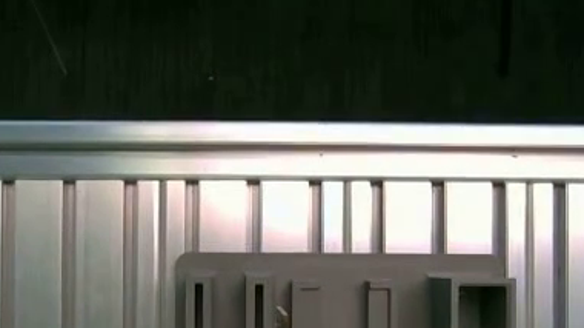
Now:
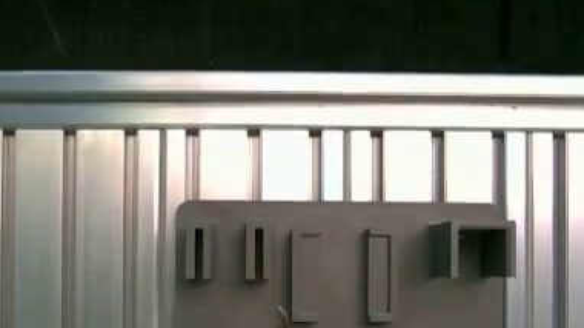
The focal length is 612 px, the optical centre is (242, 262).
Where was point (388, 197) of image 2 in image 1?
[387, 248]
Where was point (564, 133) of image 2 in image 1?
[565, 182]
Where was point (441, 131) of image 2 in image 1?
[442, 181]
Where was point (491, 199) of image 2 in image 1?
[491, 249]
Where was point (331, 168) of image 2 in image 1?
[330, 218]
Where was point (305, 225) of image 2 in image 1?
[304, 279]
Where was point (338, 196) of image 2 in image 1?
[338, 247]
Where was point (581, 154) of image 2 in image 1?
[582, 204]
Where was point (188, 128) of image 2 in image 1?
[187, 179]
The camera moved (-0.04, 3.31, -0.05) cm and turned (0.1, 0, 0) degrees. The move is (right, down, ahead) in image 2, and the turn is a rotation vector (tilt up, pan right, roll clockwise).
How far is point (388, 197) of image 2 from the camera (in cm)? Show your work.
In image 1: (387, 248)
Lens distortion: small
Without the rotation = (387, 248) rotated by (-0.1, 0, 0) degrees = (387, 249)
Shift in y = 249 - 197 = 52 px
Pixels from centre = 249 - 262 = -13 px
Depth = (focal length * move down - pixels from centre * move ahead) / shift = (612 * 3.31 - (-13) * (-0.05)) / 52 = (2025.72 - 0.65) / 52 = 2025.07 / 52 = 38.9 cm
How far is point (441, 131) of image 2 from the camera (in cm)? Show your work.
In image 1: (442, 181)
Lens distortion: small
Without the rotation = (442, 181) rotated by (-0.1, 0, 0) degrees = (442, 182)
Shift in y = 182 - 131 = 51 px
Pixels from centre = 182 - 262 = -80 px
Depth = (focal length * move down - pixels from centre * move ahead) / shift = (612 * 3.31 - (-80) * (-0.05)) / 51 = (2025.72 - 4) / 51 = 2021.72 / 51 = 39.6 cm
